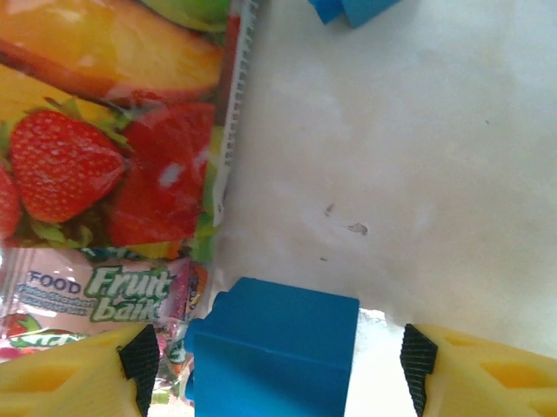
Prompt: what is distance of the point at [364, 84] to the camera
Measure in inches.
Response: 3.4 in

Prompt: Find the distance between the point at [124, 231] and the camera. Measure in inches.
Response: 3.0 in

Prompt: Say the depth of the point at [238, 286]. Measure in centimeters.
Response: 10.7 cm

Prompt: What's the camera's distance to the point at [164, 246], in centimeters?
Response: 8.8 cm

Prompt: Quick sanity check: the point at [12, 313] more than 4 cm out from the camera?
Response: yes

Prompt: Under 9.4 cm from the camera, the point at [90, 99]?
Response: yes

